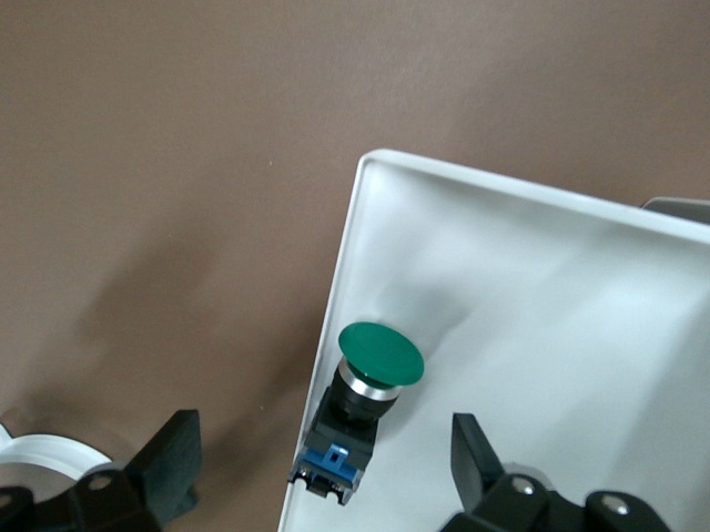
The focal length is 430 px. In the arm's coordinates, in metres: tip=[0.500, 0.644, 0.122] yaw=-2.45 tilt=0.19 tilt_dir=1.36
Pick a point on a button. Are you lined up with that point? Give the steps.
Button: at (361, 416)
Spot straight below the gripper: (341, 389)
Offset right in the picture ≈ 0.008 m
Offset up in the picture ≈ -0.013 m
Picture right, in the arm's axes = (cos(yaw), sin(yaw)) = (cos(-2.45), sin(-2.45)) = (-0.770, -0.638)
Picture up, in the arm's axes = (-sin(yaw), cos(yaw)) = (0.638, -0.770)
Move = offset right × picture right + offset up × picture up = 0.008 × (-0.770, -0.638) + (-0.013) × (0.638, -0.770) = (-0.014, 0.005) m
New position = tip + move = (0.500, 0.644) + (-0.014, 0.005) = (0.486, 0.649) m
Distance to move = √((-0.014)² + 0.005²) = 0.015 m
Lined up (within 0.02 m)? 0.015 < 0.02, so yes
